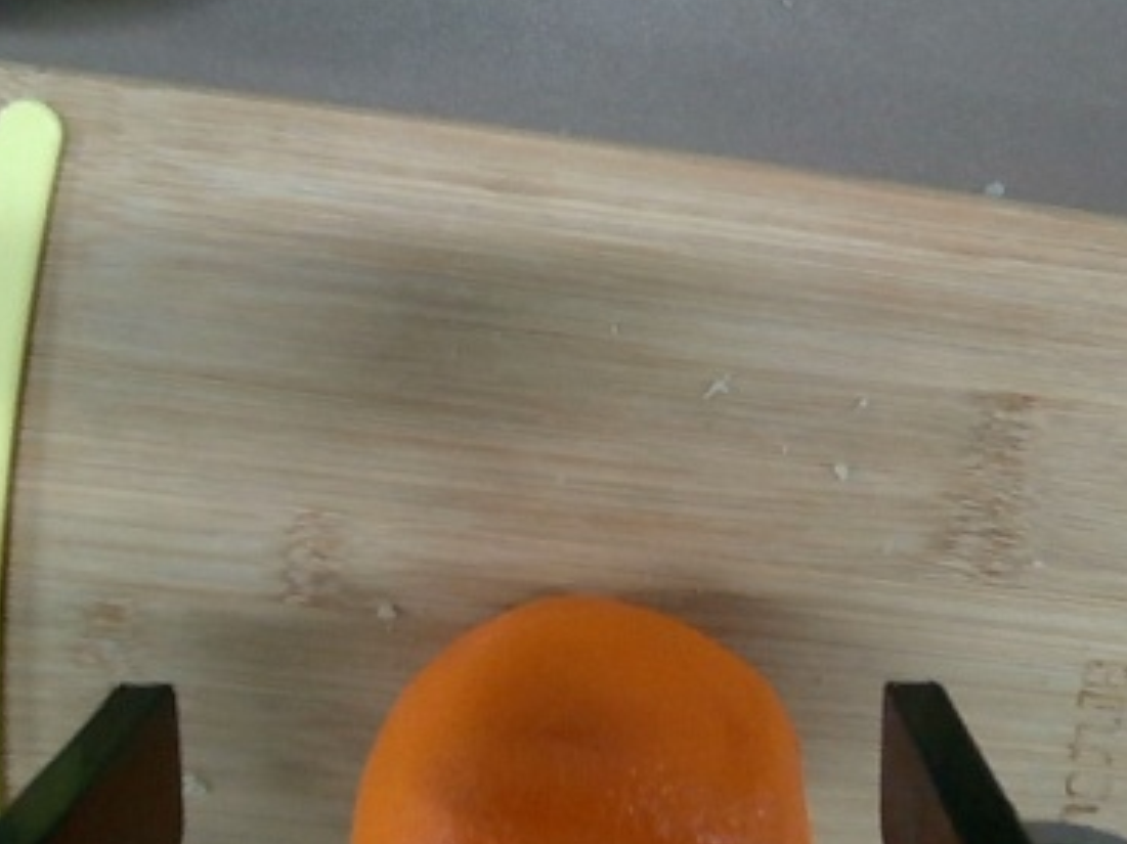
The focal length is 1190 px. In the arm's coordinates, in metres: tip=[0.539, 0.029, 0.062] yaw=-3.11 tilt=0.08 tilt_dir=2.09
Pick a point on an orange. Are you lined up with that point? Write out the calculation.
Orange: pixel (581, 811)
Going straight down, the gripper lands at: (538, 596)
Offset right in the picture ≈ 0.006 m
Offset up in the picture ≈ -0.019 m
Picture right, in the arm's axes = (cos(yaw), sin(yaw)) = (cos(-3.11), sin(-3.11)) = (-1.000, -0.032)
Picture up, in the arm's axes = (-sin(yaw), cos(yaw)) = (0.032, -1.000)
Move = offset right × picture right + offset up × picture up = 0.006 × (-1.000, -0.032) + (-0.019) × (0.032, -1.000) = (-0.007, 0.019) m
New position = tip + move = (0.539, 0.029) + (-0.007, 0.019) = (0.532, 0.048) m
Distance to move = √((-0.007)² + 0.019²) = 0.02025 m
Lined up (within 0.02 m)? 0.02025 ≥ 0.02, so no
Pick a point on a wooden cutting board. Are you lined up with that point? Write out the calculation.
Wooden cutting board: pixel (376, 382)
Going straight down, the gripper lands at: (538, 596)
Offset right in the picture ≈ -0.028 m
Offset up in the picture ≈ 0.033 m
Picture right, in the arm's axes = (cos(yaw), sin(yaw)) = (cos(-3.11), sin(-3.11)) = (-1.000, -0.032)
Picture up, in the arm's axes = (-sin(yaw), cos(yaw)) = (0.032, -1.000)
Move = offset right × picture right + offset up × picture up = -0.028 × (-1.000, -0.032) + 0.033 × (0.032, -1.000) = (0.029, -0.032) m
New position = tip + move = (0.539, 0.029) + (0.029, -0.032) = (0.568, -0.003) m
Distance to move = √(0.029² + (-0.032)²) = 0.043 m
Lined up (within 0.02 m)? 0.043 ≥ 0.02, so no
